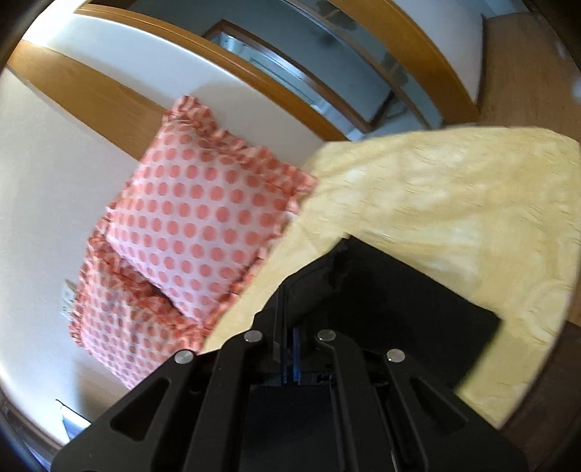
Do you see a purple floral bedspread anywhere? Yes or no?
no

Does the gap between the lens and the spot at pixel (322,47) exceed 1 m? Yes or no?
yes

